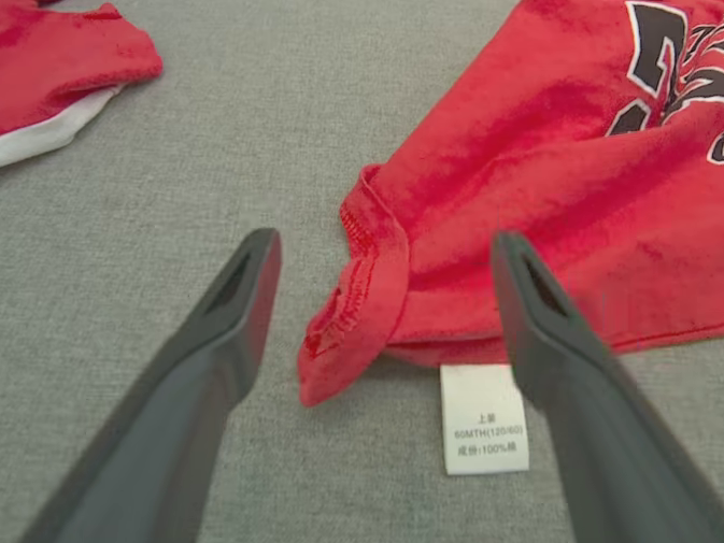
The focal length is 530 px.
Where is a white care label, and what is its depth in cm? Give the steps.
Location: (483, 401)
Endpoints: (481, 365), (487, 473)
Size in the image = √((487 - 481)² + (473 - 365)²) = 108 px
Physical size ≈ 3.2 cm
Distance = focal length · physical size / size in the image = 530 · 3.2 / 108 = 15.7 cm
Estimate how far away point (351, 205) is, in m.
0.204
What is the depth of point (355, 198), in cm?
20.4
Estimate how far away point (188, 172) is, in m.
0.227
